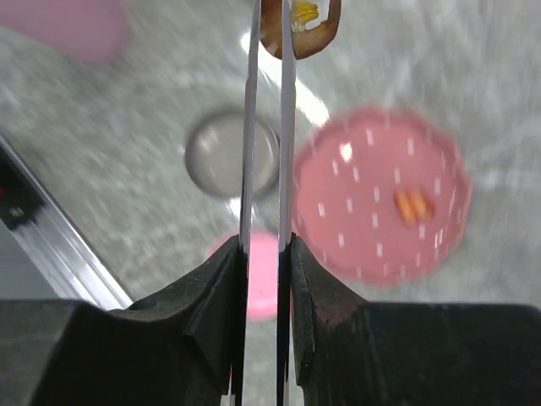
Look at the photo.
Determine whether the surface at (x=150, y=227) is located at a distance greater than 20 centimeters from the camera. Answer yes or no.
yes
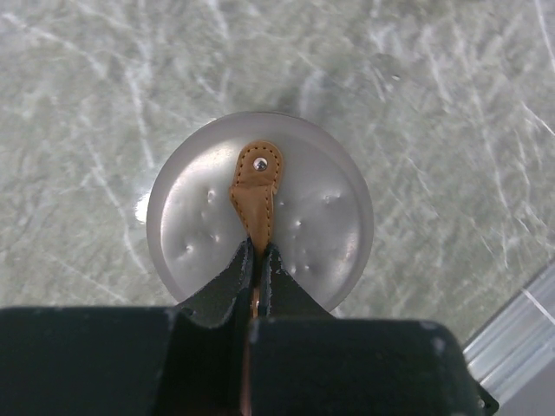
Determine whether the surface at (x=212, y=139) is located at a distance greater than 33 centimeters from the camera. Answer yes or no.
no
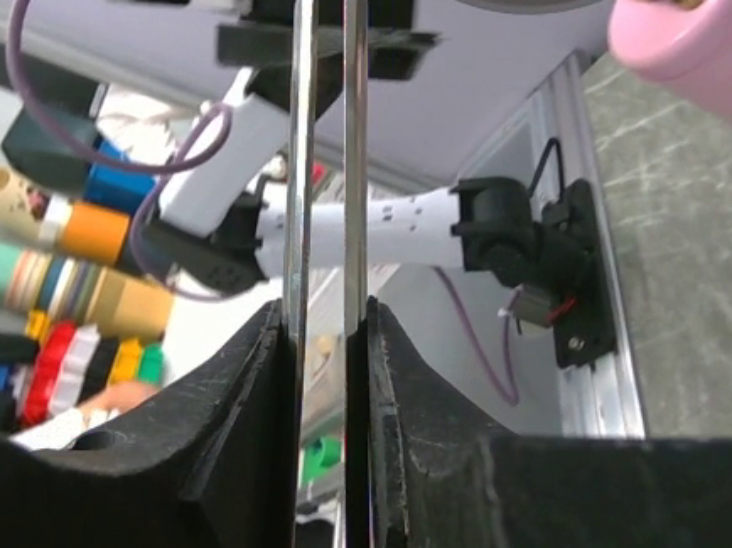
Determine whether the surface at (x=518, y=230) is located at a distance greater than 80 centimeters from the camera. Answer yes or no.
no
